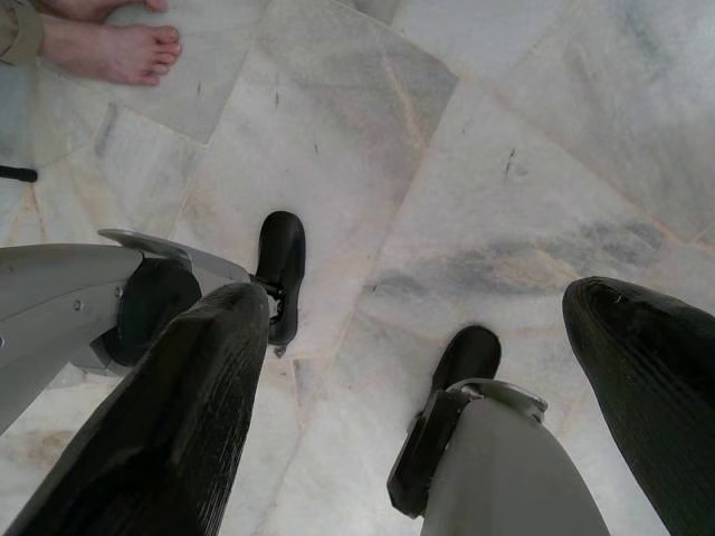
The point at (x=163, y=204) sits 28.4 inches from the camera.
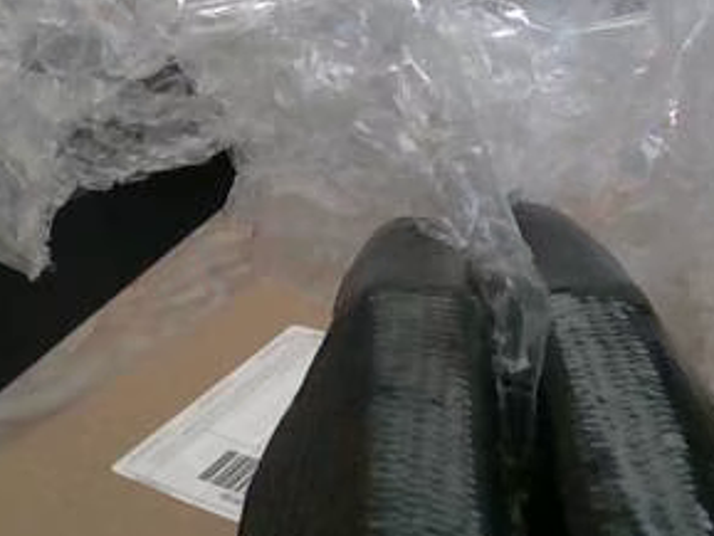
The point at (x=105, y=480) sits 13.0 inches from the camera.
